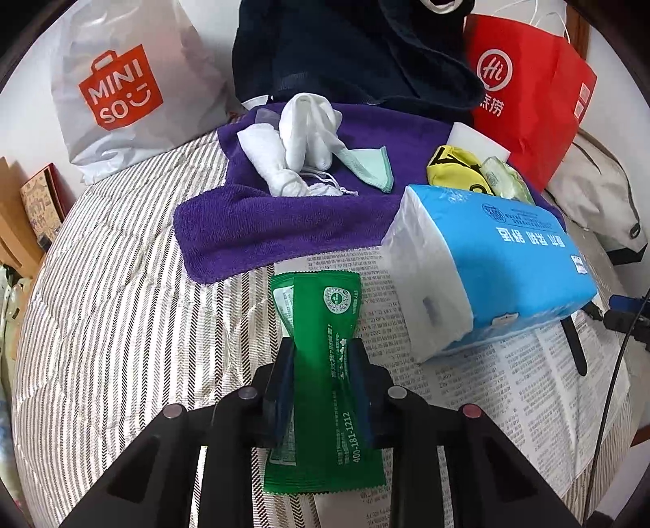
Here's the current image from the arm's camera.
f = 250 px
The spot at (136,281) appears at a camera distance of 14cm.
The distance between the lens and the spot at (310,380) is 11cm.
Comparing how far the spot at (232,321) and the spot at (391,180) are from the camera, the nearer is the spot at (232,321).
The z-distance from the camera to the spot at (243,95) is 26cm.
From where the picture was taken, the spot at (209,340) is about 13cm away.
